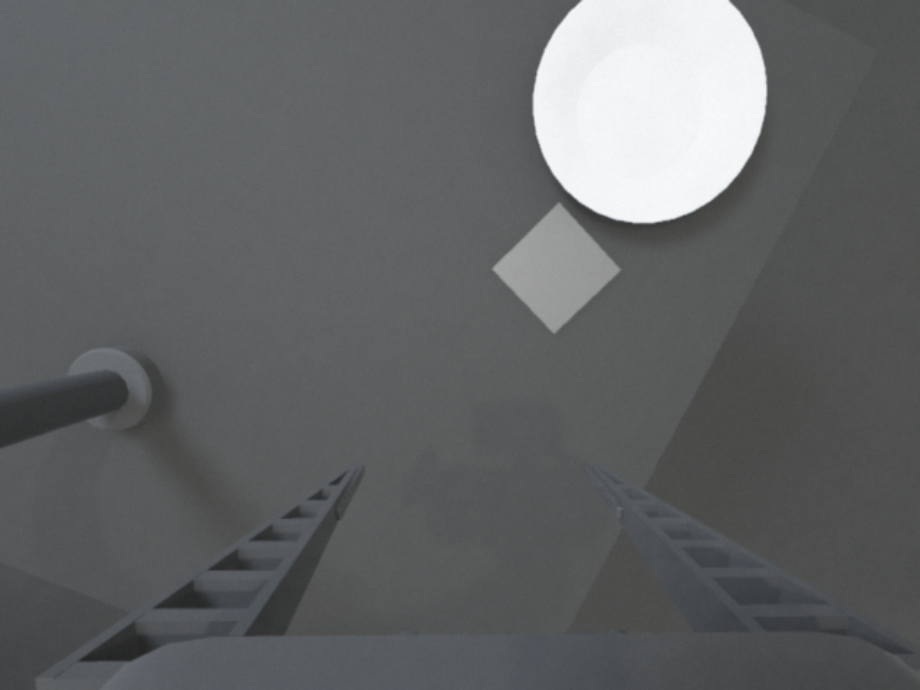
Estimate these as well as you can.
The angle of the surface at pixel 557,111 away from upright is 65°.
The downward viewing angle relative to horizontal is 83°.
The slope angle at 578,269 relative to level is 0°.
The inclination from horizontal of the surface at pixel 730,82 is 26°.
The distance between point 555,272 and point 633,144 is 0.150 m.
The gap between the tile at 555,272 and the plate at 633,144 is 0.022 m.
